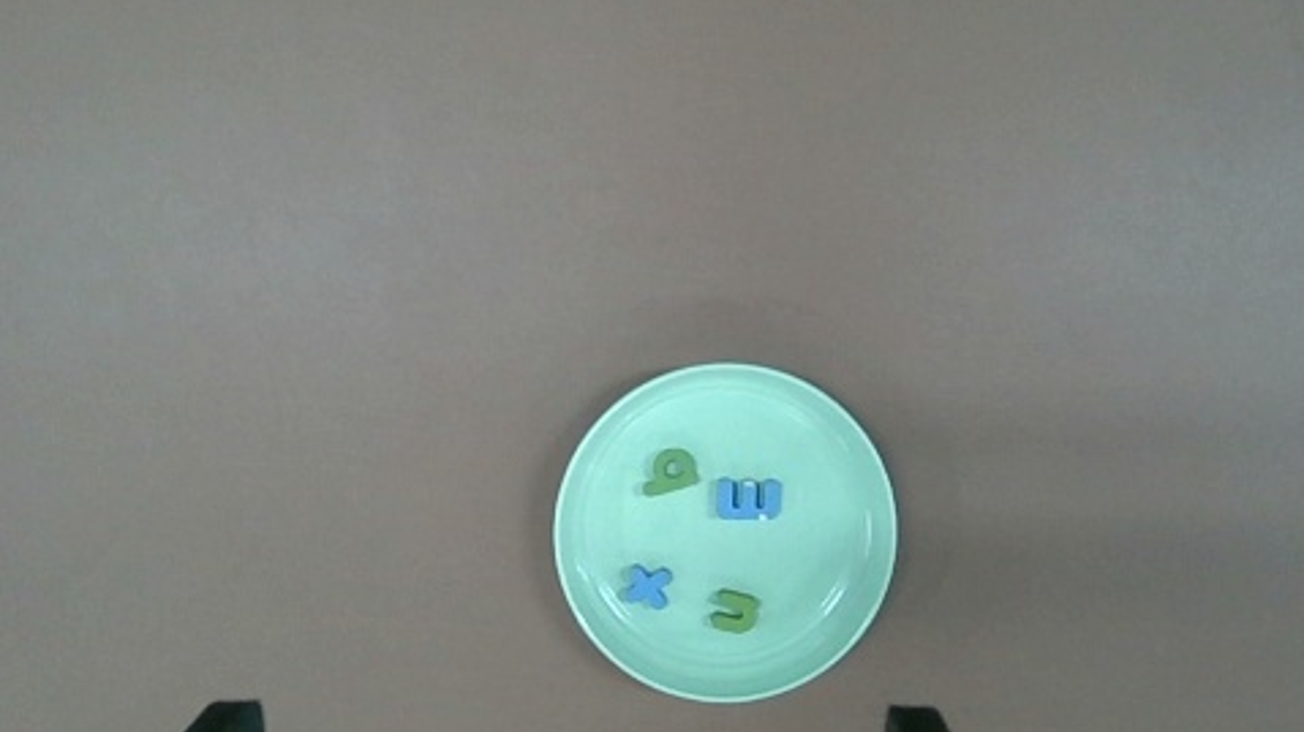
The plate at (725, 521) is roughly 19.8 cm across.
